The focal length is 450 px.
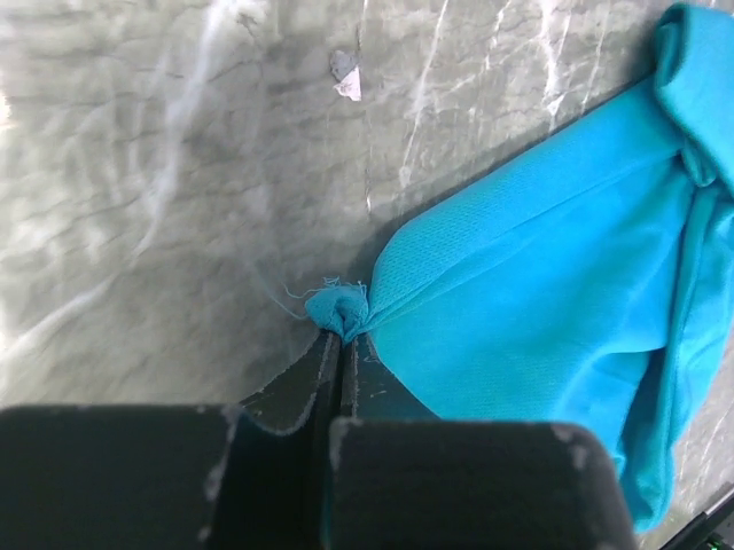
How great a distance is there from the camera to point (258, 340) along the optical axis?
150 millimetres

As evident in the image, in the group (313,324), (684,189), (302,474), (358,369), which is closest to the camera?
(302,474)

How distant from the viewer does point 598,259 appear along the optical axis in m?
0.21

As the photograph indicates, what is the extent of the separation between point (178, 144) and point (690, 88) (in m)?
0.20

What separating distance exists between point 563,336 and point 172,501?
0.19 meters

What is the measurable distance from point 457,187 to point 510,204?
2.1cm

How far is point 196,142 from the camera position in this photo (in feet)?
0.41

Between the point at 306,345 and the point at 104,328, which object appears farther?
the point at 306,345

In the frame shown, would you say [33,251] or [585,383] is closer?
[33,251]

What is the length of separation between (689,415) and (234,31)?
0.29m

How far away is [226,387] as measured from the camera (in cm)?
14.9

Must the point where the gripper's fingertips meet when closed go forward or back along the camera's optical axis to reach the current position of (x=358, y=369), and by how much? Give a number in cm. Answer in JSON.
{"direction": "back", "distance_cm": 4.9}

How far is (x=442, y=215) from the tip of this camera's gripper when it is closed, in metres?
0.05

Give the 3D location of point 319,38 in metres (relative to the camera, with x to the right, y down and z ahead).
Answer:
(-0.014, -0.071, 0.132)

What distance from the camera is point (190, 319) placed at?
0.14m

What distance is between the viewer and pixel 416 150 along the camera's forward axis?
0.525ft

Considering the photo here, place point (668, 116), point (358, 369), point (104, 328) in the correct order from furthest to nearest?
point (668, 116) → point (104, 328) → point (358, 369)

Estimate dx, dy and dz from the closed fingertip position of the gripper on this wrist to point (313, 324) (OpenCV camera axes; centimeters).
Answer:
(-1.2, -0.1, 1.0)

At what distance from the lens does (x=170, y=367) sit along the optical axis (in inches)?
5.44

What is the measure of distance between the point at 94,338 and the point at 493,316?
142 millimetres

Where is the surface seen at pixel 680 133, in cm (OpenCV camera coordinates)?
(14.8, -6.8, 20.8)

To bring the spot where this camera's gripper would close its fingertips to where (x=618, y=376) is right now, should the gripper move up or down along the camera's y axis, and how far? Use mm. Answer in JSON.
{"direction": "down", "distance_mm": 34}

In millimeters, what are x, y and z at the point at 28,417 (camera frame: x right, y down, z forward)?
(-25, 11, 33)

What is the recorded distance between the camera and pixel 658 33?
0.640 ft

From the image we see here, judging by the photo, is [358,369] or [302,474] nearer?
[302,474]

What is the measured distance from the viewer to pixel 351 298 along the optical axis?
14.8 centimetres
